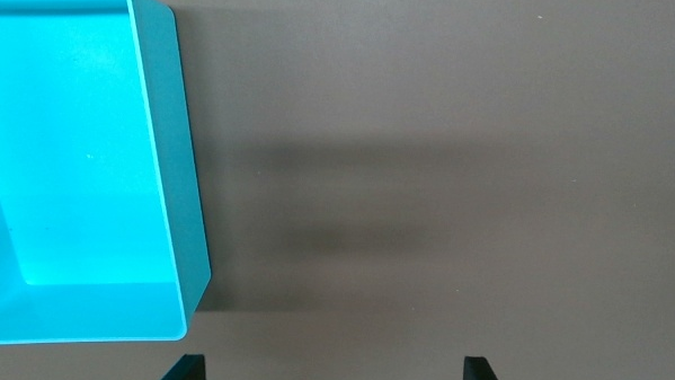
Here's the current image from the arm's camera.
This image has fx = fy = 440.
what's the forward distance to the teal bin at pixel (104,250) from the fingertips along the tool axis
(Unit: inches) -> About 13.3 inches.
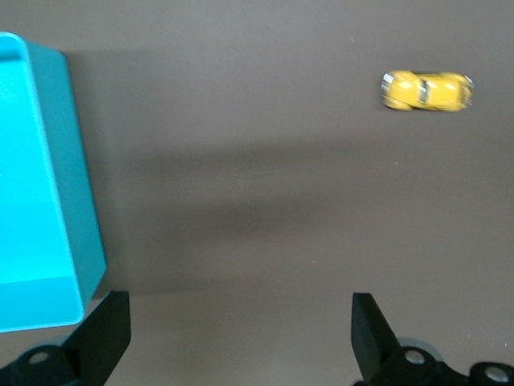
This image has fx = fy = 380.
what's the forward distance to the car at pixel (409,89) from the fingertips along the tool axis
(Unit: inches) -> About 12.1 inches.
